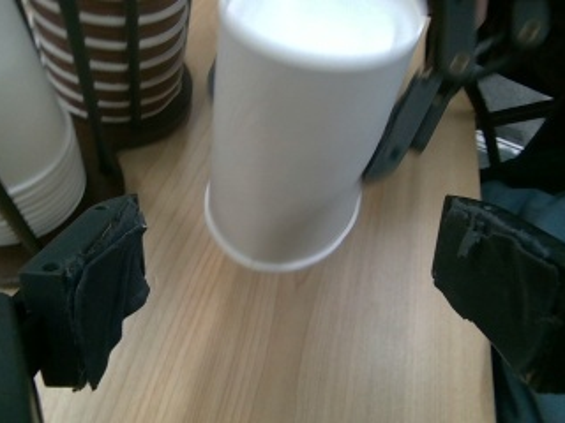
- closest between the spot at (283, 392) and the spot at (535, 171): the spot at (283, 392)
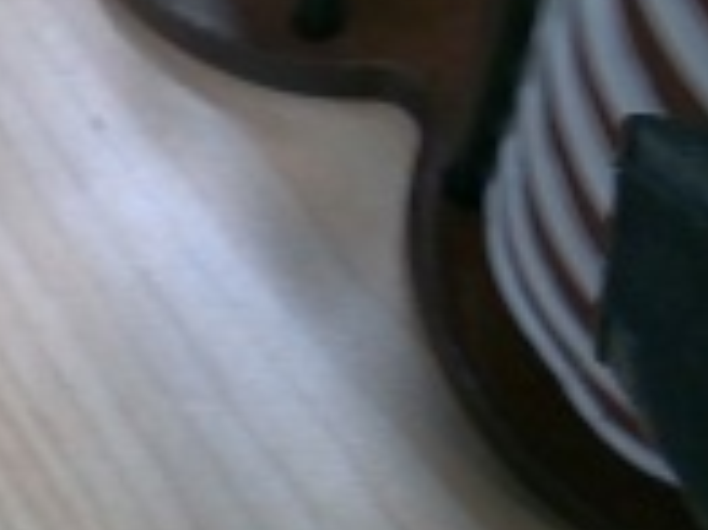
- closest between the spot at (624, 2) and the spot at (624, 175): the spot at (624, 175)
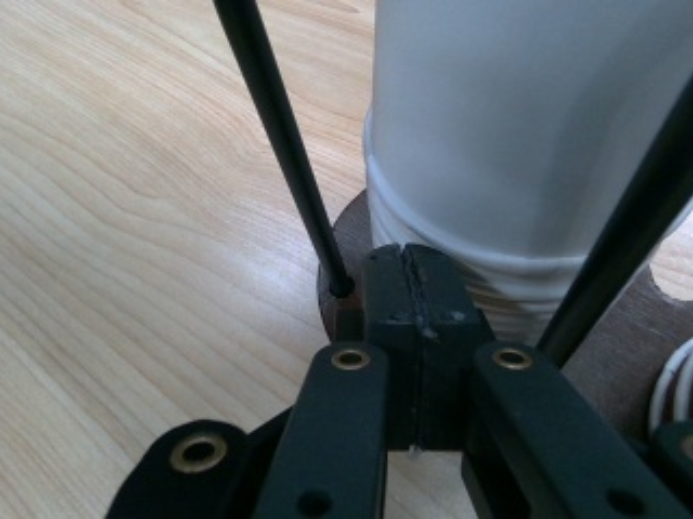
- closest between the spot at (265, 316) and the spot at (211, 150): the spot at (265, 316)
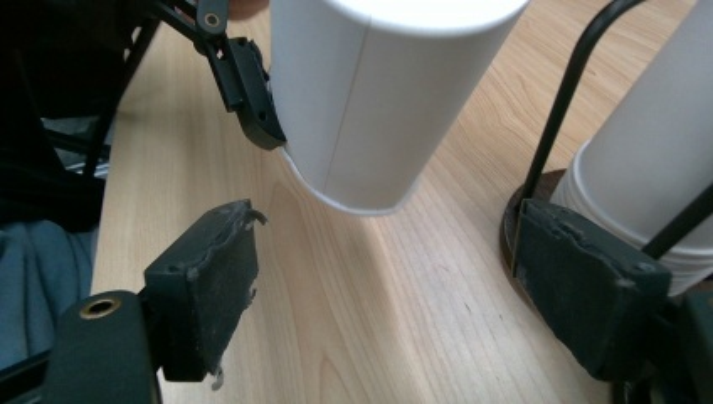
- closest between the cup near (379, 93) and the spot at (439, 292): the cup near (379, 93)
